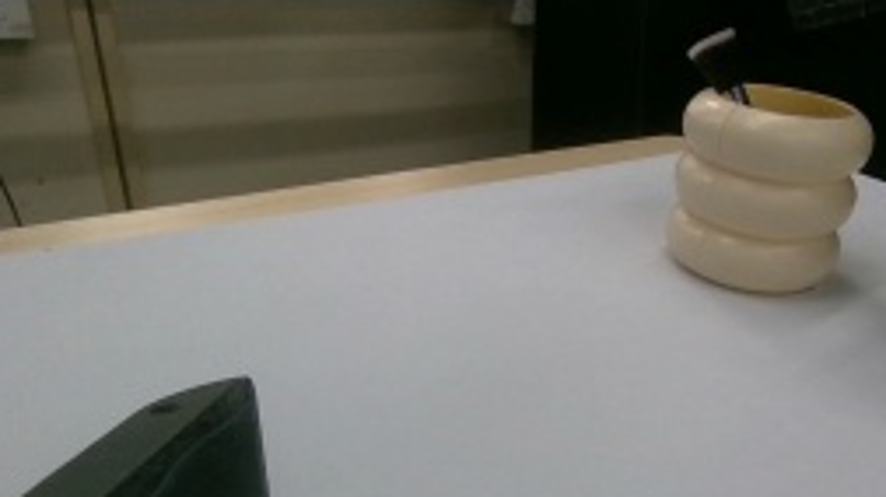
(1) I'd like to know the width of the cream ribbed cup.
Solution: Roughly 9.6 centimeters.
